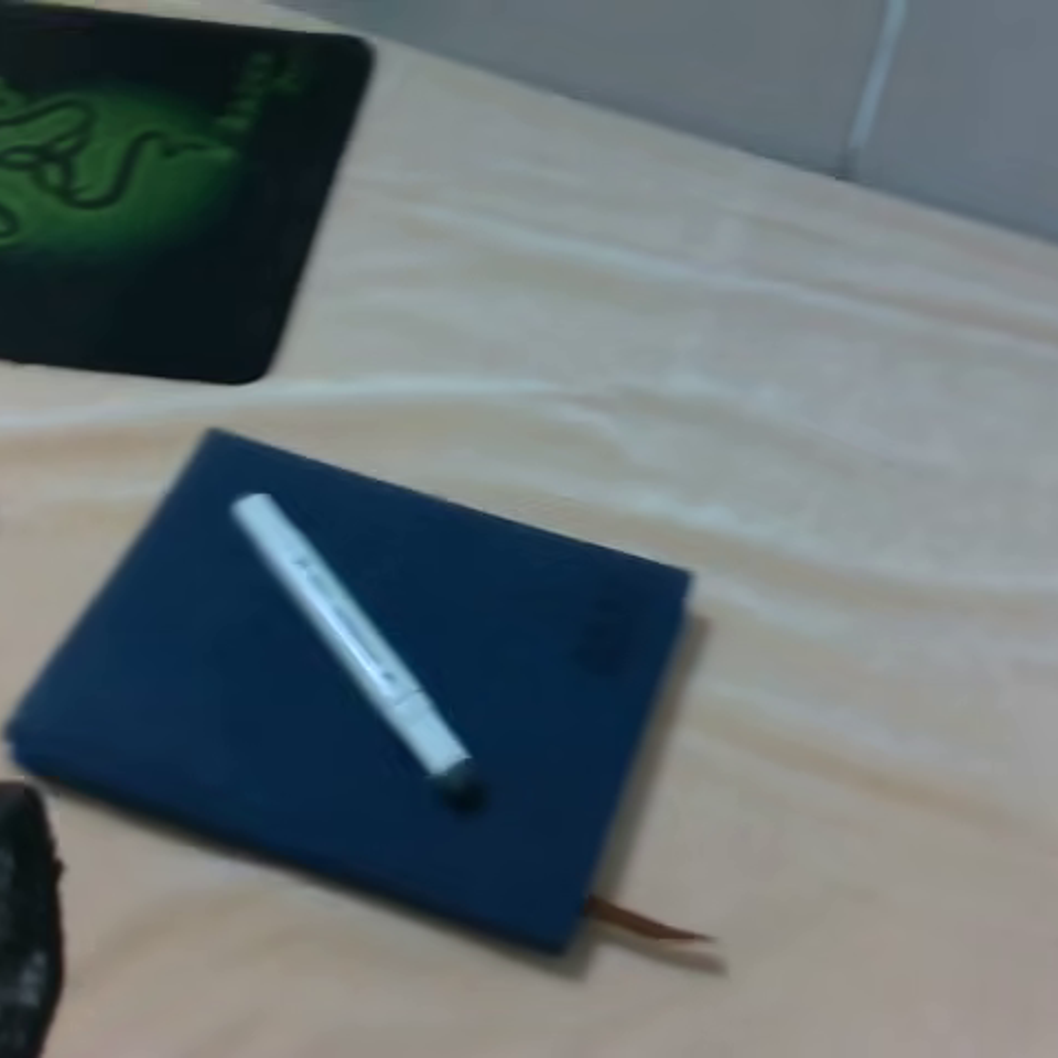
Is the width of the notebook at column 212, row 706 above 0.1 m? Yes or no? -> yes
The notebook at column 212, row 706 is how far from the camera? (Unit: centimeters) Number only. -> 47.3
